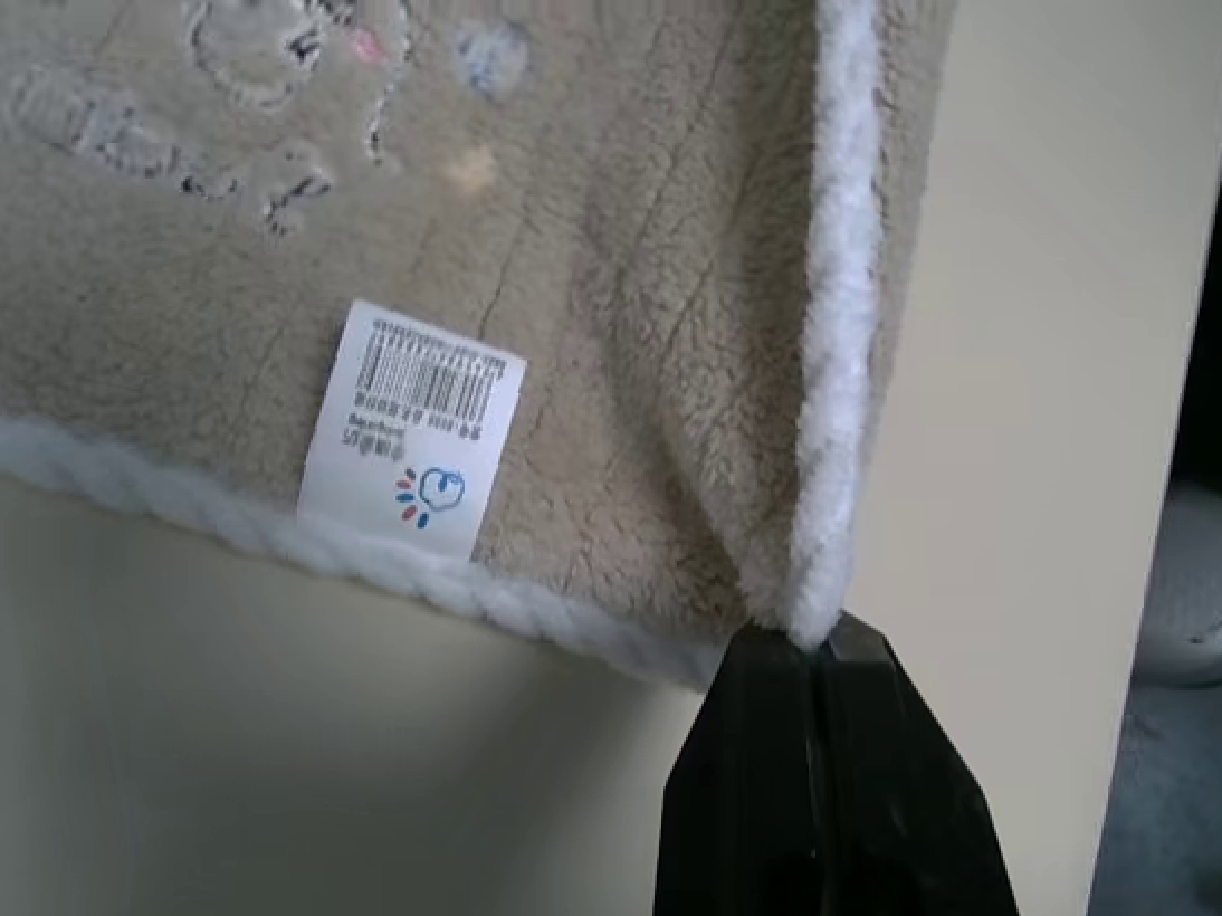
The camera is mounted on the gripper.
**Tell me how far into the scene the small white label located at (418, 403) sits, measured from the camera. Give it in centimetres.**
Estimated at 11.8 centimetres.

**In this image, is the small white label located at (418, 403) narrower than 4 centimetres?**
Yes

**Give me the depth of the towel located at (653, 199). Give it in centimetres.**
I'd say 12.7 centimetres.

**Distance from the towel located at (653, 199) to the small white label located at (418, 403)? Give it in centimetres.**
Around 4.5 centimetres, point to point.

